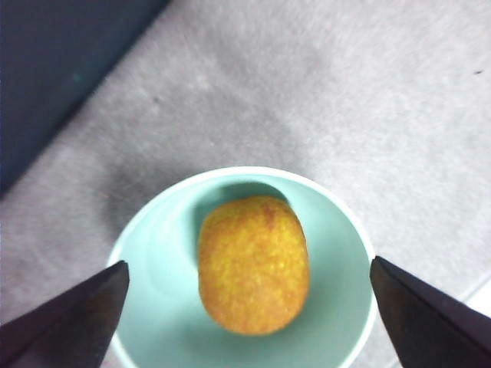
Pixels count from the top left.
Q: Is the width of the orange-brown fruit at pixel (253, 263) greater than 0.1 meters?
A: No
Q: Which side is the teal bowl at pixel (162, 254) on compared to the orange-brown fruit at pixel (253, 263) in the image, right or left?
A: left
